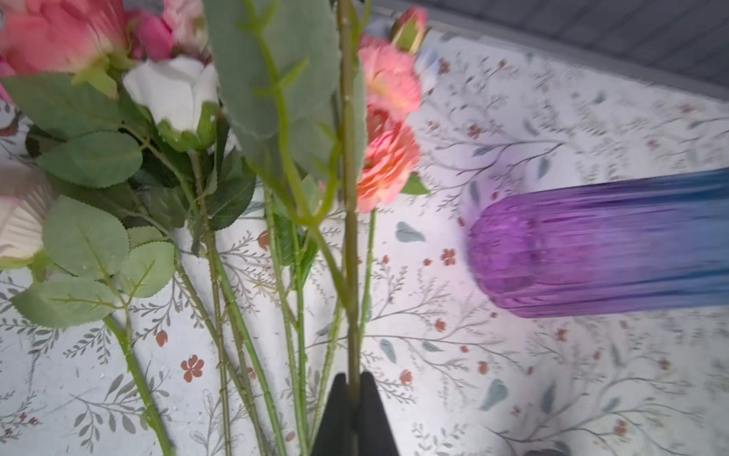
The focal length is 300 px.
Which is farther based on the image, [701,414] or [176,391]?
[701,414]

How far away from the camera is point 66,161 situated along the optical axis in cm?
18.0

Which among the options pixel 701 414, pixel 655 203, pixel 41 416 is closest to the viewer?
pixel 655 203

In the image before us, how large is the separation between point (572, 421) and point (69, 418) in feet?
1.392

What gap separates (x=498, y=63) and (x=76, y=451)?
499 millimetres

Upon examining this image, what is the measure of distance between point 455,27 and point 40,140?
388mm

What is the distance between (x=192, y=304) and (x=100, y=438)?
0.098 metres

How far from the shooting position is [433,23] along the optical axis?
33.6 cm

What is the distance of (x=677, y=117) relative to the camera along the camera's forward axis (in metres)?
0.417

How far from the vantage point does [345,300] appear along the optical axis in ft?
0.300

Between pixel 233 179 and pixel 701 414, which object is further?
pixel 701 414

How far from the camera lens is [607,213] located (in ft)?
0.606

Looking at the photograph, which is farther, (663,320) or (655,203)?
(663,320)

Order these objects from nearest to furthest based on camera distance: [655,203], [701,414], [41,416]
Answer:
[655,203]
[41,416]
[701,414]

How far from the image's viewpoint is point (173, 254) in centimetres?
21.3

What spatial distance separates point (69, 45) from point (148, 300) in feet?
0.539

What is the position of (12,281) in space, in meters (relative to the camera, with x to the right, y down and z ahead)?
(-0.250, 0.036, 0.202)

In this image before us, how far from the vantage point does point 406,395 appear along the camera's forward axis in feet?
0.872

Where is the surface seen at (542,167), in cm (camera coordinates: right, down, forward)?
(19.9, -6.4, 34.3)

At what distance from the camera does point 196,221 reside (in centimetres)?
21.6

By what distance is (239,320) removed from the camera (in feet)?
0.741

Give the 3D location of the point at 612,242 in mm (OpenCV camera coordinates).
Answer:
(145, 8, 182)

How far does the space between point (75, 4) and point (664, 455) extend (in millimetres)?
613
